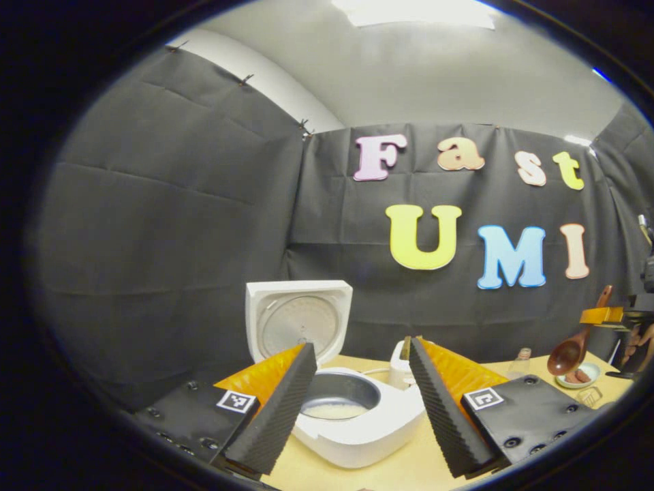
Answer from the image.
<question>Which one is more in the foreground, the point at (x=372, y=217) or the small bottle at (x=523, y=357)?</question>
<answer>The small bottle at (x=523, y=357).</answer>
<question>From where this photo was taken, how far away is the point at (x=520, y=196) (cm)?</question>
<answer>75.9cm.</answer>
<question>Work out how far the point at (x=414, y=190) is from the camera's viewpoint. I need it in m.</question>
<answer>1.033m.</answer>
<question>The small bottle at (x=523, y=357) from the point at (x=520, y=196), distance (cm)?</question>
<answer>92.0cm.</answer>
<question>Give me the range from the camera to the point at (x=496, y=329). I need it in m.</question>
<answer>0.723m.</answer>
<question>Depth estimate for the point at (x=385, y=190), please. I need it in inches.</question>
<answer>43.5in.</answer>
